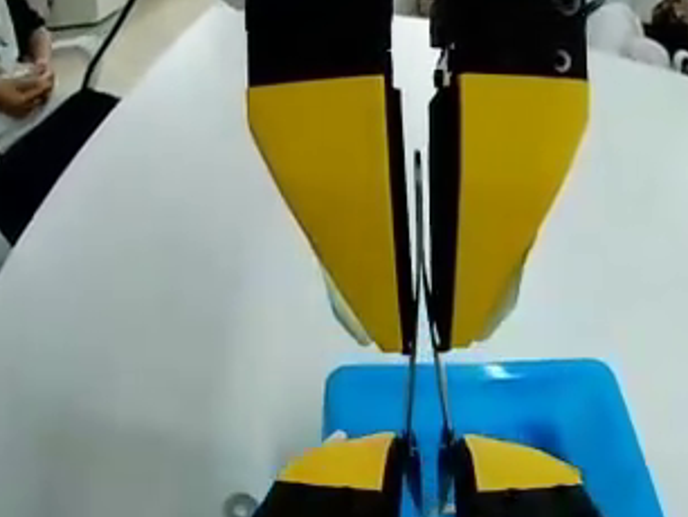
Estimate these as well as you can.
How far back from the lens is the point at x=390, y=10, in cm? 6.5 cm
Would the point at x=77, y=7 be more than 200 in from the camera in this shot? nope
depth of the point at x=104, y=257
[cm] 28.3 cm
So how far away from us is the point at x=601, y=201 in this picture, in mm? 354 mm
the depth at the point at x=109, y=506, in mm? 176 mm
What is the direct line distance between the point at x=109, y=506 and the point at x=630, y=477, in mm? 222 mm
